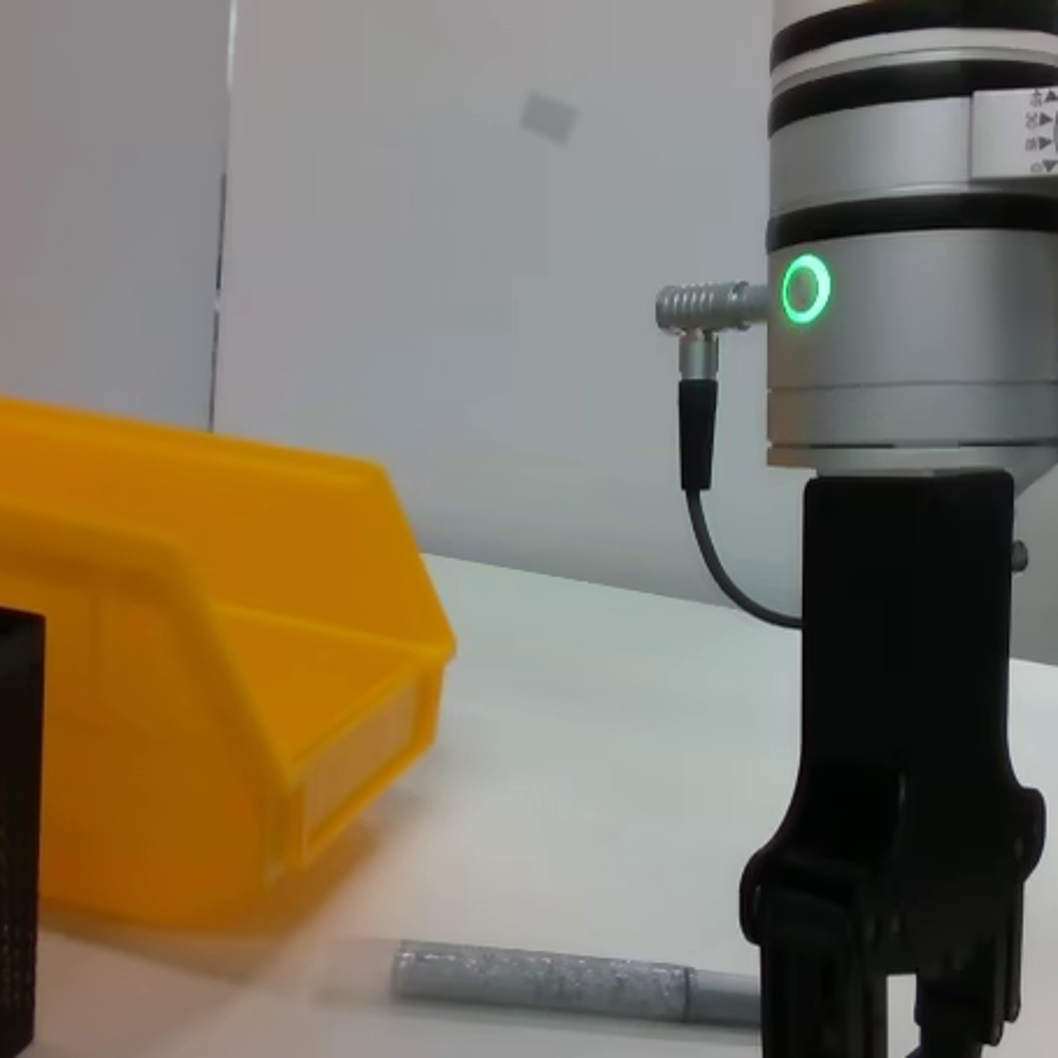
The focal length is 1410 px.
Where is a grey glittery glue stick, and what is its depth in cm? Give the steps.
Position in the image: (573, 984)
Edges: (545, 1012), (551, 954)
Span in the image = sqrt((551 - 545)^2 + (1012 - 954)^2) = 58 px
Physical span: about 1.5 cm
Distance = focal length * physical span / span in the image = 1410 * 1.5 / 58 = 36.5 cm
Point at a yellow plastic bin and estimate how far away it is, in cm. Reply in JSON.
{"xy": [122, 701], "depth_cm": 38.6}
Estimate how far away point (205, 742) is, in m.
0.381
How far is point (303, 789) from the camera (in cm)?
38.8
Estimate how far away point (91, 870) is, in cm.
40.8
